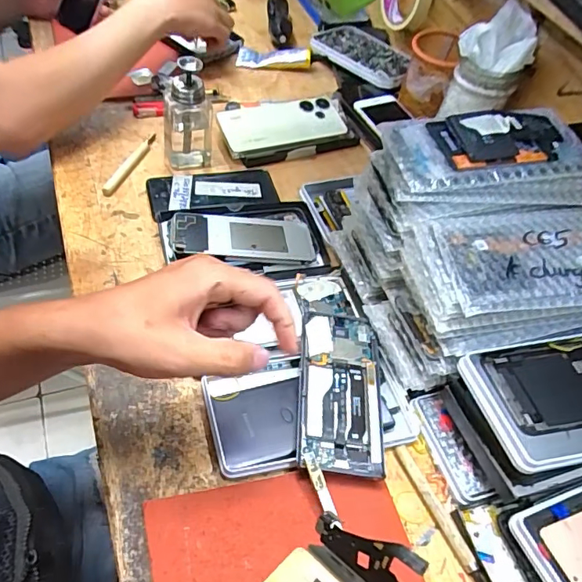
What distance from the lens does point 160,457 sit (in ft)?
1.278

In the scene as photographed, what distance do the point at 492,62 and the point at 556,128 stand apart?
0.180 meters

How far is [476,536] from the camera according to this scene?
398 mm

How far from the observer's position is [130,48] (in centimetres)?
58.7

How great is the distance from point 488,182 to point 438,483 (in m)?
0.256

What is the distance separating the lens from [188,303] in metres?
0.282

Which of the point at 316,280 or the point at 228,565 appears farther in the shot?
the point at 316,280

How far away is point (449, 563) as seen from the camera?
383 mm

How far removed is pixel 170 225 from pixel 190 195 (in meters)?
0.064

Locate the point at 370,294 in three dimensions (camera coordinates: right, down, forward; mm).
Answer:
(77, 6, 507)

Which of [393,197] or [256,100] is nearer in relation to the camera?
[393,197]

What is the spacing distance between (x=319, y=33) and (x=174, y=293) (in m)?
0.675

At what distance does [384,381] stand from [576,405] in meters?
0.151

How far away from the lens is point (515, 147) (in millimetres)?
438

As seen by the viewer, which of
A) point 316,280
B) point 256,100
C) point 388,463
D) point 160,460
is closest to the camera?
point 160,460

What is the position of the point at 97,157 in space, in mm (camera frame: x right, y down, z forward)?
(-245, -167, 605)

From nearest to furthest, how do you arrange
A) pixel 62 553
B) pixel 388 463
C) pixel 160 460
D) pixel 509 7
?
pixel 62 553 → pixel 160 460 → pixel 388 463 → pixel 509 7

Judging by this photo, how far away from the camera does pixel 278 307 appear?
1.004 ft

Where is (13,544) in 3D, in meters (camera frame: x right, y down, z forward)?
(-0.191, 0.175, 0.296)

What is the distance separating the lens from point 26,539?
30.6 cm

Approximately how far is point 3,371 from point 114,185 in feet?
1.114

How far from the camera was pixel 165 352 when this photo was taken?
0.267 meters

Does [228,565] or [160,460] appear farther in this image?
[160,460]
